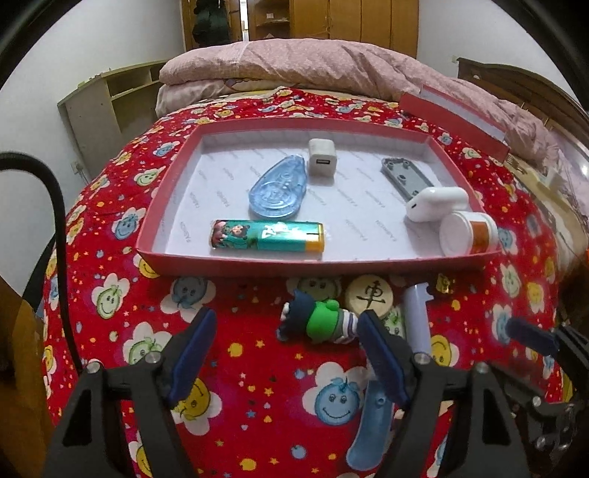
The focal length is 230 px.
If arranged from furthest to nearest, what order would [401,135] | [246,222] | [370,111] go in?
[370,111], [401,135], [246,222]

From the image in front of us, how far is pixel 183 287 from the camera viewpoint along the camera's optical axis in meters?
0.142

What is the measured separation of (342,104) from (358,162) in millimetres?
315

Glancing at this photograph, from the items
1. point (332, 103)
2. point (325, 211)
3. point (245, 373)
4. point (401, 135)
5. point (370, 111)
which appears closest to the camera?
point (245, 373)

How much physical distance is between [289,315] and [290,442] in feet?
0.251

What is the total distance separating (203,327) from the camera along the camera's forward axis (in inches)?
3.71

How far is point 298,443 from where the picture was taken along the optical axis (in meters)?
0.088

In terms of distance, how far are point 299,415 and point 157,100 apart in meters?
0.964

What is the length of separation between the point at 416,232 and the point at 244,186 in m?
0.156

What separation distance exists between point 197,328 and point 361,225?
0.139 m

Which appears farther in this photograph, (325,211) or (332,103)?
(332,103)

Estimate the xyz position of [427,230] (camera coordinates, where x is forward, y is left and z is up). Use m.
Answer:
(0.178, -0.118, 0.009)

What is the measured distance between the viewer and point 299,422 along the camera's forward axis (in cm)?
9.6

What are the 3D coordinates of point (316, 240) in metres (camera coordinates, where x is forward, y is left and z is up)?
(0.154, -0.015, -0.001)

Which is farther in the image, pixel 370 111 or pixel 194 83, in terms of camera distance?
pixel 194 83

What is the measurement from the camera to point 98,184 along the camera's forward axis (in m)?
0.230

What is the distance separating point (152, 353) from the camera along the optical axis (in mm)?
67

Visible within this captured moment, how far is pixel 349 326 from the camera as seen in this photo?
11.6 centimetres

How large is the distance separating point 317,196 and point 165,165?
0.182m

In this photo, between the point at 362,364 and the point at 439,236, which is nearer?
the point at 362,364

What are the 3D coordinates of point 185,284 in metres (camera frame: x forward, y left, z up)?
(0.143, 0.075, -0.031)

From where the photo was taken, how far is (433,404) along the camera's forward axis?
0.046 metres

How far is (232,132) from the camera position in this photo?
22.9cm
